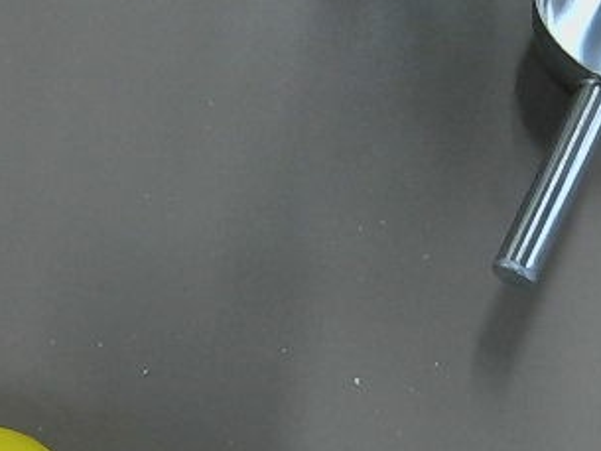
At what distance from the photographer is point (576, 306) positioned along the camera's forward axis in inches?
16.33

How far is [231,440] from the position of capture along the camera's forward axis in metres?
0.412

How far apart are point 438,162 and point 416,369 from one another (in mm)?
99

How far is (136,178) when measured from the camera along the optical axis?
43.9 cm

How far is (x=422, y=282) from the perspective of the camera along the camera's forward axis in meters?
0.421

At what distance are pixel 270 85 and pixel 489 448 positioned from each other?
199 mm

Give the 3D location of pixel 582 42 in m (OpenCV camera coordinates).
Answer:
(0.123, -0.080, 0.398)

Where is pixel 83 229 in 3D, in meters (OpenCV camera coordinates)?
(-0.102, 0.002, 0.436)

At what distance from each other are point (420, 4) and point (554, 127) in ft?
0.291

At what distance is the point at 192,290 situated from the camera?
1.401ft

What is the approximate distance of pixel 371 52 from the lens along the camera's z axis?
1.460 ft

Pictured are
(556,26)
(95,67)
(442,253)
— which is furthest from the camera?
(95,67)

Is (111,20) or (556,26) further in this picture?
(111,20)

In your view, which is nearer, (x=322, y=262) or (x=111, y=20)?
(x=322, y=262)

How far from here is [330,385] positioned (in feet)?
1.359

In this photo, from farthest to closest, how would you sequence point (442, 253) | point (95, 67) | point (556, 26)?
point (95, 67) → point (442, 253) → point (556, 26)

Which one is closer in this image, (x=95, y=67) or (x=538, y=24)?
(x=538, y=24)

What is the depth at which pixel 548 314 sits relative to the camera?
1.361 feet

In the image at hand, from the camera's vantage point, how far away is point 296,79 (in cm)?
44.4

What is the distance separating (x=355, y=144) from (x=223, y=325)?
10.6cm

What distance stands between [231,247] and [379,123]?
9.2 centimetres

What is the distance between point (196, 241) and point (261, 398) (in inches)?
3.15

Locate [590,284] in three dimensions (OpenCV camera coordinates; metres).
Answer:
(0.134, 0.027, 0.416)
